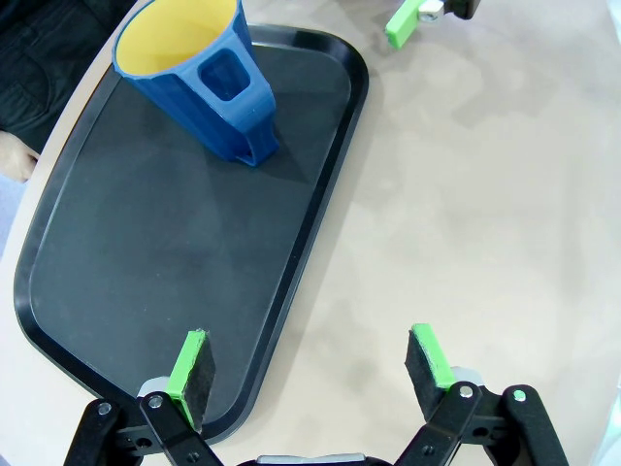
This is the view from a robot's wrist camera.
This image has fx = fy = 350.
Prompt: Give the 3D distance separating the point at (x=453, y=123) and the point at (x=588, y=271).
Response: 161 millimeters

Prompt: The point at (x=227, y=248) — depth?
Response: 247 millimeters

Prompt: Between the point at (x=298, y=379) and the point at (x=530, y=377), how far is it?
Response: 167 millimeters

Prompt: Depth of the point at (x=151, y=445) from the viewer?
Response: 88 millimeters

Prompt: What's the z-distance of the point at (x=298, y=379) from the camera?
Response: 225 millimeters

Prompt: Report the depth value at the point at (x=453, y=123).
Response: 251 millimeters

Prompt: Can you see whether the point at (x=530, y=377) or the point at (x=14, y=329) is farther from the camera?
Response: the point at (x=14, y=329)

